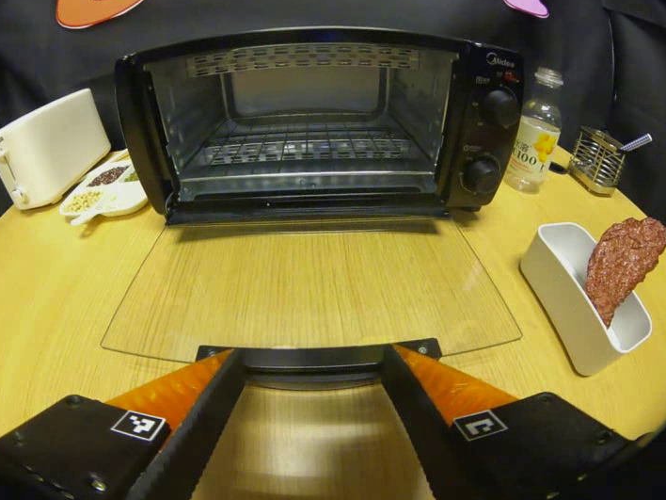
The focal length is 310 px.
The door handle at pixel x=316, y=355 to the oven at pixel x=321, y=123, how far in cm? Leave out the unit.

34.5

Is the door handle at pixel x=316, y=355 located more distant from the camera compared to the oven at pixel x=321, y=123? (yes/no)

no

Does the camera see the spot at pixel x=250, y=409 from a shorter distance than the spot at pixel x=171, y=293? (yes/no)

yes

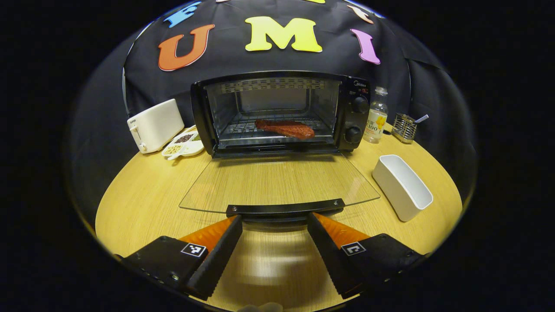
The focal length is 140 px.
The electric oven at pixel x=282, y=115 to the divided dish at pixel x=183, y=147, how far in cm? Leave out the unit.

31.5

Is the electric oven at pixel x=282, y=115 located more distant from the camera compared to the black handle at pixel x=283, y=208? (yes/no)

yes

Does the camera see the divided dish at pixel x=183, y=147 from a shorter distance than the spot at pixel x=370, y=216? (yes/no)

no

